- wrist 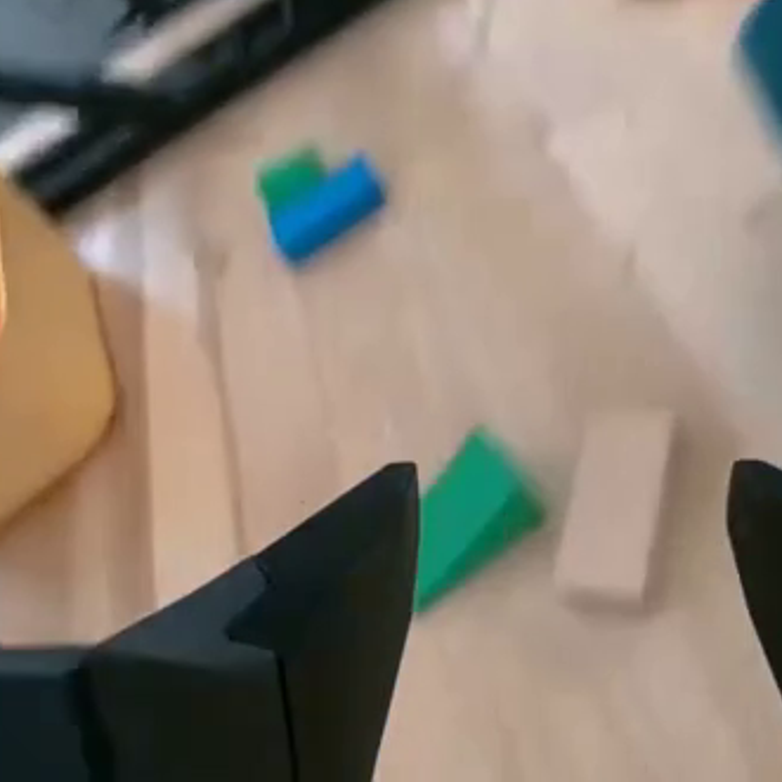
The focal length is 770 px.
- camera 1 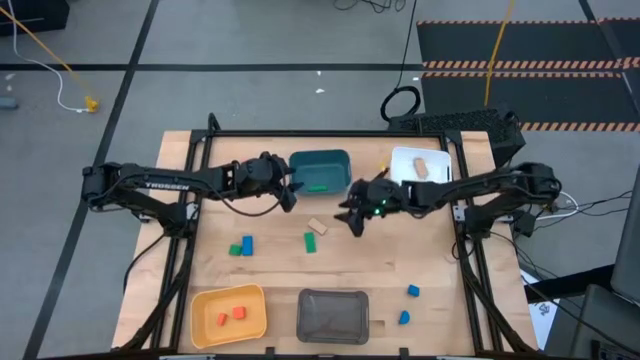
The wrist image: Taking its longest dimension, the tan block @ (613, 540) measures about 62 mm.
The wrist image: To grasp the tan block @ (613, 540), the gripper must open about 29 mm.
